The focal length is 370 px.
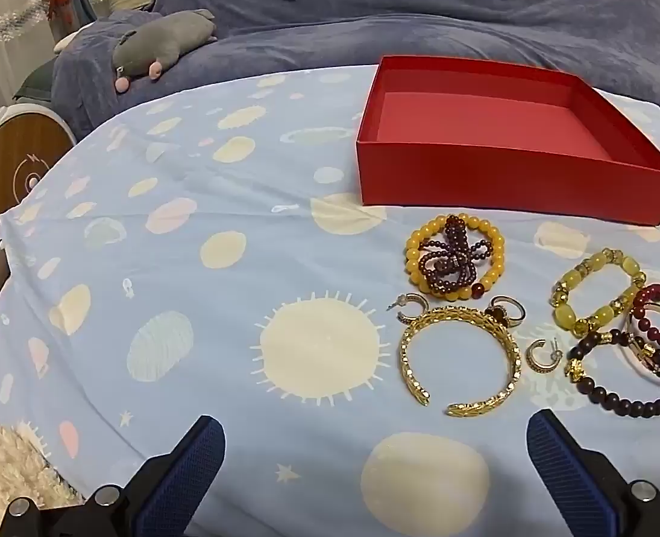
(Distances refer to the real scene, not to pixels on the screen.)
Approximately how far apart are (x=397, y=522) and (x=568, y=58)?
113.8cm

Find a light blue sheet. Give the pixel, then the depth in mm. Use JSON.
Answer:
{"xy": [191, 275], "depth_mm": 233}

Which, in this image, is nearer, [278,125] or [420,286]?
[420,286]

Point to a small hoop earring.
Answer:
(543,355)

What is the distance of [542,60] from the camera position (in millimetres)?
769

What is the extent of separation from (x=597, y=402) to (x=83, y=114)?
141.3cm

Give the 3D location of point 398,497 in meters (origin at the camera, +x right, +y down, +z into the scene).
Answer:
(0.025, 0.090, 0.125)

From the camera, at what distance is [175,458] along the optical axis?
0.082 meters

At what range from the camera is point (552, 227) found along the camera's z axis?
217mm

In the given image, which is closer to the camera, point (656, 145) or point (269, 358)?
point (269, 358)

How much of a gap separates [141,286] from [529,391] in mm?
243

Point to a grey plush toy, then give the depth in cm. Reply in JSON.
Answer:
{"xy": [161, 43], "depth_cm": 93.2}

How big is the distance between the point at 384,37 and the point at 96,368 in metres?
0.999

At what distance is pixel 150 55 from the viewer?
931 mm

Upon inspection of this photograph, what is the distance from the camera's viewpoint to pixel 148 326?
20.8 centimetres

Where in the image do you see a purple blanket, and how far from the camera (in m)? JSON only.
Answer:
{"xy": [431, 4], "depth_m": 1.012}

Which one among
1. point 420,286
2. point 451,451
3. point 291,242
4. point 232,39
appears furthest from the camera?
point 232,39

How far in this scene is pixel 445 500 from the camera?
120 millimetres

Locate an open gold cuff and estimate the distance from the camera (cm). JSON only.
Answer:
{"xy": [458, 361], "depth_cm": 16.4}

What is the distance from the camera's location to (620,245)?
0.650 ft

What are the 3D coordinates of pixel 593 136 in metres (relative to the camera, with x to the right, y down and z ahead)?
(0.277, -0.154, 0.310)

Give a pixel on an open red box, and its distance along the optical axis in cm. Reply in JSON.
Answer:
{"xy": [510, 180], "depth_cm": 21.6}

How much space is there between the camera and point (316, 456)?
14.2cm
